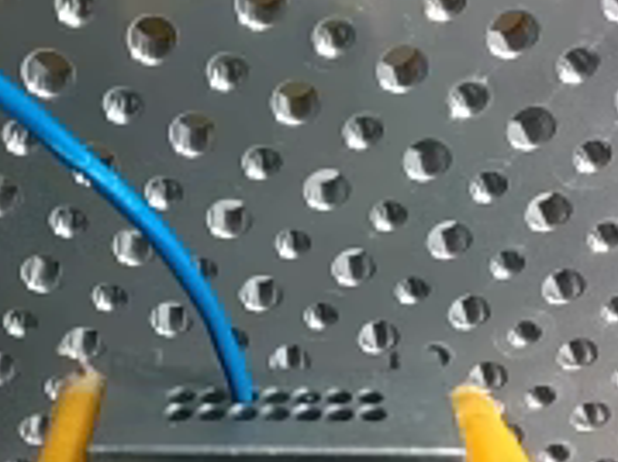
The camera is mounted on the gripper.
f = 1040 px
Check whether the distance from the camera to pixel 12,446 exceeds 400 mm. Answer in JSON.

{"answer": false}

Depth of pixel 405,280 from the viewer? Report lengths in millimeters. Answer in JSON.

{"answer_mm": 221}

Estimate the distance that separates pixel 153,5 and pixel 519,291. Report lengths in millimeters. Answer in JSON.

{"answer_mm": 97}

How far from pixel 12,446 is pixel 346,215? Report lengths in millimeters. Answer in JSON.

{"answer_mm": 97}

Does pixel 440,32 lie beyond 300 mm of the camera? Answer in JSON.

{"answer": false}

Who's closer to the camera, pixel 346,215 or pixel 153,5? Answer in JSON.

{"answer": "pixel 153,5"}

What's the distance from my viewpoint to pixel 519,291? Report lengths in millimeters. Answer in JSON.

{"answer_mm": 220}

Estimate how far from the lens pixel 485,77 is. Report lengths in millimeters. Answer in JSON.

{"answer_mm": 191}

